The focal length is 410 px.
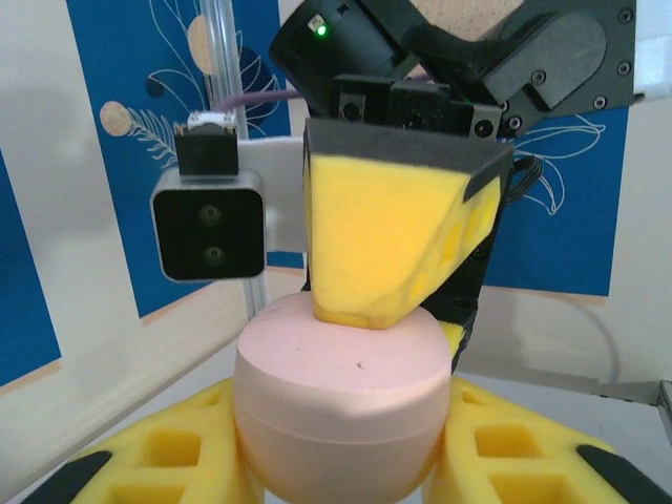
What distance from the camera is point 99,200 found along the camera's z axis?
597 millimetres

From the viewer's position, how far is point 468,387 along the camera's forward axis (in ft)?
0.264

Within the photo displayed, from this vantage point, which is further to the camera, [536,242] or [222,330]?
[222,330]

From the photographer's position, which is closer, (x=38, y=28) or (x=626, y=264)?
(x=38, y=28)

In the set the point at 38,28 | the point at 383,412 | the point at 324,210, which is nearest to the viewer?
the point at 383,412

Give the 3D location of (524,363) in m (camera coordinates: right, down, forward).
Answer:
(0.317, 0.193, 0.694)

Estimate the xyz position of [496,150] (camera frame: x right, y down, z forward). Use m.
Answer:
(0.039, -0.024, 0.100)

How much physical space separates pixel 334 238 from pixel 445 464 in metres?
0.043

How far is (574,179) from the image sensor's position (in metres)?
0.590

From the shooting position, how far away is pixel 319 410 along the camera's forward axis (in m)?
0.061

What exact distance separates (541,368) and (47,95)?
0.833m

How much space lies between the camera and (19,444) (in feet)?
1.697

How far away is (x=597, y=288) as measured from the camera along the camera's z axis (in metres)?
0.613

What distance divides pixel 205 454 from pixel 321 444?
1.9 centimetres

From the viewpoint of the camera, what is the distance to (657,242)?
56.4cm

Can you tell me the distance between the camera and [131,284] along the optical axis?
650 mm

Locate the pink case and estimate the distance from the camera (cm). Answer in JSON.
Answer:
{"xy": [341, 389], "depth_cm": 6.1}

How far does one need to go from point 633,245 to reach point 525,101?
0.519 metres
